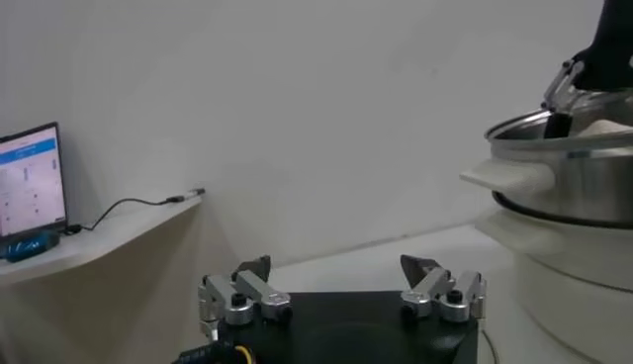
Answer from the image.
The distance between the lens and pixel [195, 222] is 29.6 in.
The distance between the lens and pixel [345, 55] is 25.4 in.
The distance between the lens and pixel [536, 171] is 10.8 in.
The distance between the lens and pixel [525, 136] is 16.7 in.
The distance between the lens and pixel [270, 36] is 25.7 in.
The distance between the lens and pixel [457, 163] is 26.3 in.
